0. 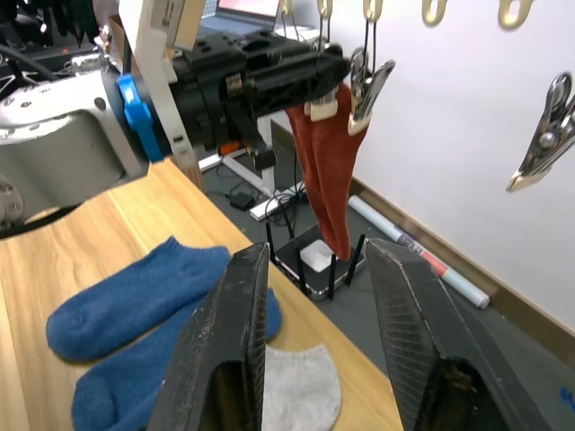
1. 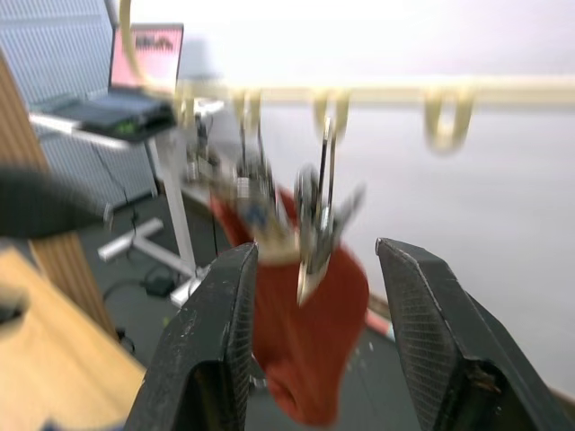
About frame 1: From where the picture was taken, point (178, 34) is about 1147 millimetres away.
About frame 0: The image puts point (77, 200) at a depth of 188 millimetres.
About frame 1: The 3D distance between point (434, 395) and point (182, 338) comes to 49 millimetres.
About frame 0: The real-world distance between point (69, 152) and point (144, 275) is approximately 227 millimetres.
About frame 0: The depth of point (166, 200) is 494 millimetres.
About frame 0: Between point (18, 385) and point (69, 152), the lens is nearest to point (69, 152).
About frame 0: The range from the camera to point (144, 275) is 373 millimetres.
